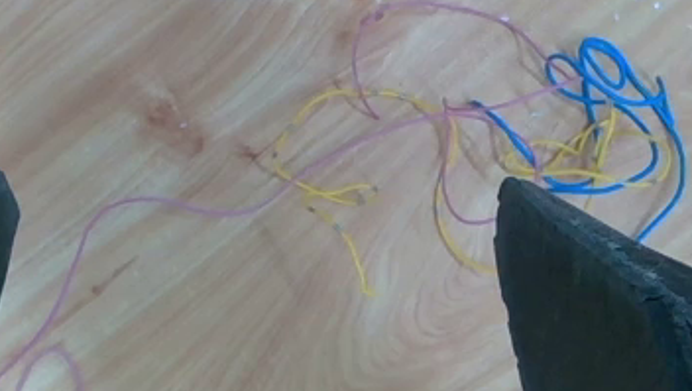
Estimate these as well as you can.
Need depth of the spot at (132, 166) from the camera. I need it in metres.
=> 0.321m
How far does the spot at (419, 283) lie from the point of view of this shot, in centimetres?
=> 33.9cm
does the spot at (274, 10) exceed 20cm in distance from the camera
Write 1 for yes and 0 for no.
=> 1
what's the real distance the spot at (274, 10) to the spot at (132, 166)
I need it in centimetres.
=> 8.2cm
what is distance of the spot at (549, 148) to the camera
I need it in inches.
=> 13.7in
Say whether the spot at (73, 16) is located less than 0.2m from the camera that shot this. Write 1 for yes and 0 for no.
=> 0
